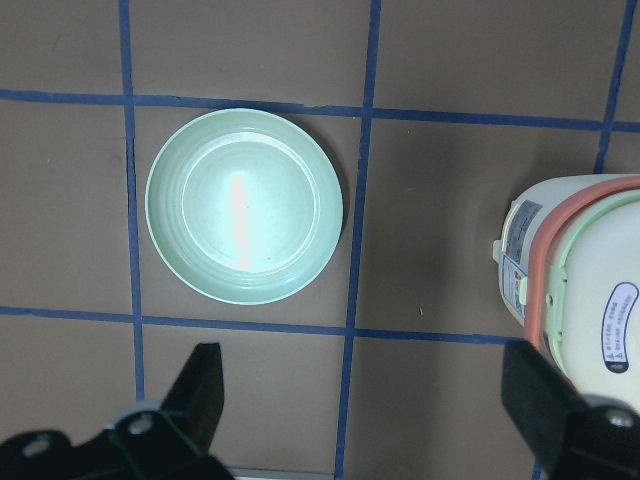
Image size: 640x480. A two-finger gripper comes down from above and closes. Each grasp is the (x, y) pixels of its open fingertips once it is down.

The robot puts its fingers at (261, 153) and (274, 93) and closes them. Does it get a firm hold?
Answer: Yes

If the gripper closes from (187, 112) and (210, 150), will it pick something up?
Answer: Yes

